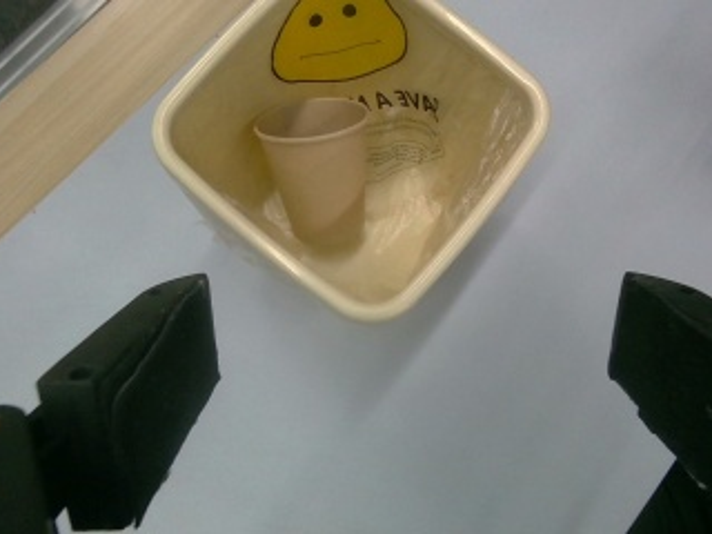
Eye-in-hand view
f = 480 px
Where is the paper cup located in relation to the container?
Inside the container.
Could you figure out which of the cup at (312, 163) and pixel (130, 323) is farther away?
the cup at (312, 163)
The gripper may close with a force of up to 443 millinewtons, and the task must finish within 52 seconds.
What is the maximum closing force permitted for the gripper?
443 millinewtons.
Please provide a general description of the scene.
A cream-coloured container with rounded corners rests on a pale surface and holds a plain beige cup. A yellow cartoon face and dark lettering appear on the container, and a strip of light wood is visible in the upper left corner. Black gripper fingers extend into view from both sides.
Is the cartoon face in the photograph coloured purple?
No, it is yellow.
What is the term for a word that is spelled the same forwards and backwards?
Such a word is called a palindrome.
